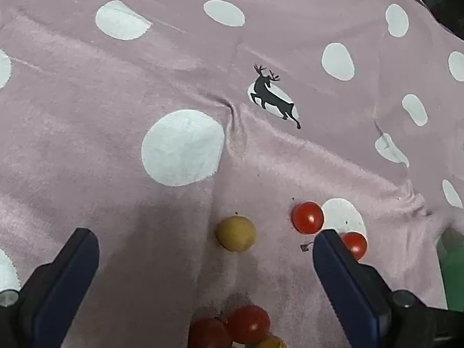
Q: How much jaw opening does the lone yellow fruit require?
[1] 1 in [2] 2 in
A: 1
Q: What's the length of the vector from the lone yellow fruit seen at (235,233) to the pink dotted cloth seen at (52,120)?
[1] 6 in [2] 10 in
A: 1
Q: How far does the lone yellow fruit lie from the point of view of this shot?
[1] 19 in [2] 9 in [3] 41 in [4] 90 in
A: 2
